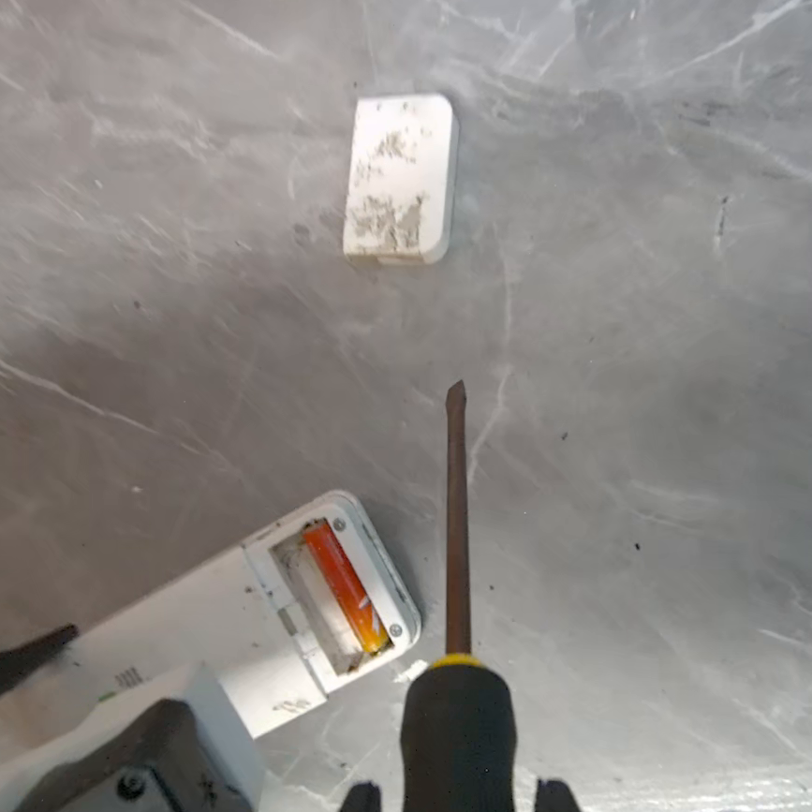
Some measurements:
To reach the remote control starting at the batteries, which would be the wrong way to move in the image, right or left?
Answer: right
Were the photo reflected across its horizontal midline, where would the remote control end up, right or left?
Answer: left
